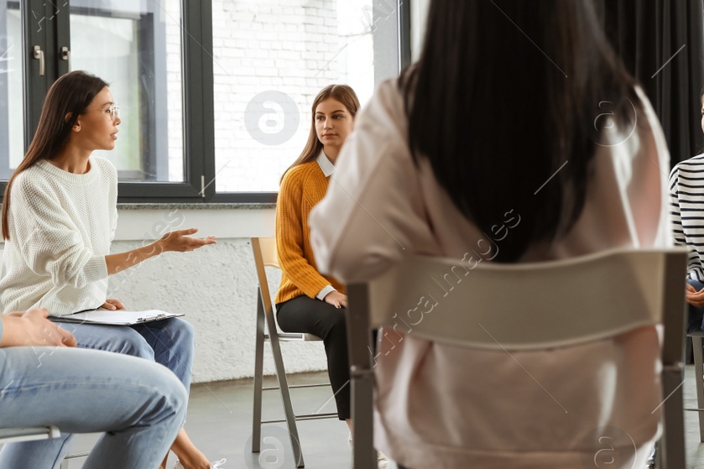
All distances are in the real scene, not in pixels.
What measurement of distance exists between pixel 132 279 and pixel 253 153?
0.96 m

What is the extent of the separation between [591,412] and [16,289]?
180cm

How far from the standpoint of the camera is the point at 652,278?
46.6 inches

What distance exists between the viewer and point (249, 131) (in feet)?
18.0

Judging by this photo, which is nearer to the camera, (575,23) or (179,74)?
(575,23)

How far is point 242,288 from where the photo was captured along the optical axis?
17.5 ft

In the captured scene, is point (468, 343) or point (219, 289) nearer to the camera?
point (468, 343)

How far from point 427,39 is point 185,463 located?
5.90 feet

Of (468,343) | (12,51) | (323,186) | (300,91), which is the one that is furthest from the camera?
(300,91)

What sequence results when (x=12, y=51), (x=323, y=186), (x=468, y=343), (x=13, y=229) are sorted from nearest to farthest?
1. (x=468, y=343)
2. (x=13, y=229)
3. (x=323, y=186)
4. (x=12, y=51)

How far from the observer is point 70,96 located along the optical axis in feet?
9.26

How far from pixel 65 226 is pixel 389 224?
158 cm

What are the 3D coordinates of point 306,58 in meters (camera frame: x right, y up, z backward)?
(-0.22, 0.88, -5.69)

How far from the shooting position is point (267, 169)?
5579mm

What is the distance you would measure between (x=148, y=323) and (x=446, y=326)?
1.84m

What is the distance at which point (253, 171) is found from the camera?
18.1ft

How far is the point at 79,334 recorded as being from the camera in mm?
2748

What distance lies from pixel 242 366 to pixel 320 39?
1704 millimetres

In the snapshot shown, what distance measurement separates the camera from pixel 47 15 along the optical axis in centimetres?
485

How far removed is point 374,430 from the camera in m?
1.34

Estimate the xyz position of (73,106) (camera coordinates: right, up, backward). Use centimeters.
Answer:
(-68, 31, -283)

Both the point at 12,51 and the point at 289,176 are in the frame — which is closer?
the point at 289,176

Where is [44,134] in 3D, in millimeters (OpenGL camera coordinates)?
(-748, 242, -2815)
